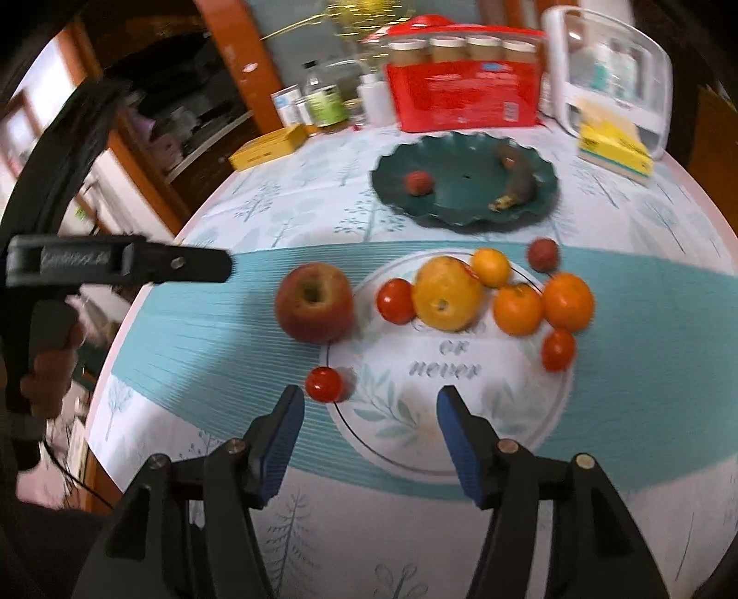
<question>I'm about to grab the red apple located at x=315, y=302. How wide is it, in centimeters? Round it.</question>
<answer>6</answer>
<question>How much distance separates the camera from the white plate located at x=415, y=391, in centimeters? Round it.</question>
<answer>20</answer>
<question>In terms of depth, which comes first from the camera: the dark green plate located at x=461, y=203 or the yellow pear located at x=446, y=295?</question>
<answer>yellow pear</answer>
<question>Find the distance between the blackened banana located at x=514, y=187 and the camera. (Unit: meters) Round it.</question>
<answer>0.26</answer>
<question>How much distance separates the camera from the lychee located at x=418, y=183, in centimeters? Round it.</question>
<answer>30</answer>
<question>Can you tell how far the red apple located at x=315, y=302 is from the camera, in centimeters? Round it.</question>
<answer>20</answer>
